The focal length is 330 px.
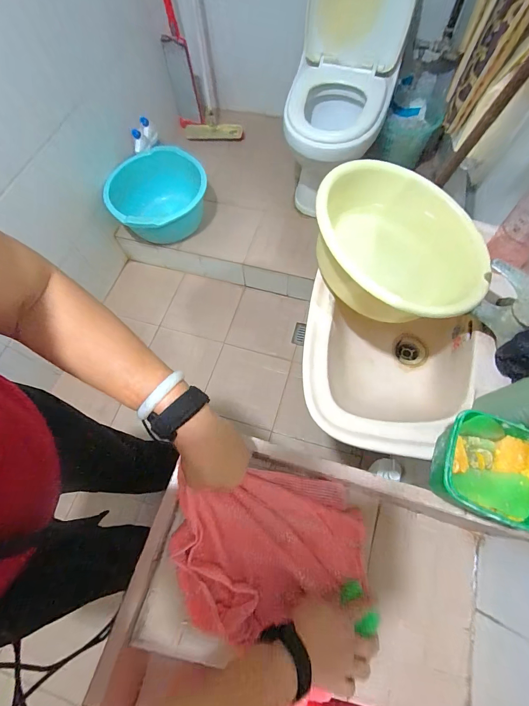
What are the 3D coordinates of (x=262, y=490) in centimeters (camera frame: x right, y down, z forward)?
(-0.3, 19.6, 47.0)

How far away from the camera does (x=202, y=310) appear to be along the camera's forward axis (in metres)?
1.45

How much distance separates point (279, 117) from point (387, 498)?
2.03 metres

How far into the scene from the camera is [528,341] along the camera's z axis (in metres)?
0.50

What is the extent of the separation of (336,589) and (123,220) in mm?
1314

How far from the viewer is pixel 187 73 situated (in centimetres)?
155.9

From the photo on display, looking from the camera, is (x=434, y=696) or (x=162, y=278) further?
(x=162, y=278)

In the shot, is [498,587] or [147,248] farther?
[147,248]

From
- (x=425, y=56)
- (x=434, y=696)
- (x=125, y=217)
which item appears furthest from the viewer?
(x=425, y=56)

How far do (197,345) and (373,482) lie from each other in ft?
3.42

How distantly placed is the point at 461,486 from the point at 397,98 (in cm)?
166.6

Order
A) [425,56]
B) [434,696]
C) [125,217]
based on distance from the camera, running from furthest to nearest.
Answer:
1. [425,56]
2. [125,217]
3. [434,696]

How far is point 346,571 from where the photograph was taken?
481mm

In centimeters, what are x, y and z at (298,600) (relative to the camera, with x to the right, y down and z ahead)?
(4.4, 32.6, 43.4)

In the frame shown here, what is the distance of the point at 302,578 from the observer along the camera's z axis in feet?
1.48

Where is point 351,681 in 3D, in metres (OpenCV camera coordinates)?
(0.105, 0.395, 0.396)

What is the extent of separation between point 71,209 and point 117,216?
8.94 inches

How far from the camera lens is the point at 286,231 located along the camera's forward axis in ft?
4.74

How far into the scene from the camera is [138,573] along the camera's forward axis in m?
0.42

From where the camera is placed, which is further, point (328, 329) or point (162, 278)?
point (162, 278)

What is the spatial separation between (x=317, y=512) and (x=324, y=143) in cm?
113.1

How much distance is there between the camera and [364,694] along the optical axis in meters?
0.44

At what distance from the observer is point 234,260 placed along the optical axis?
140.4cm
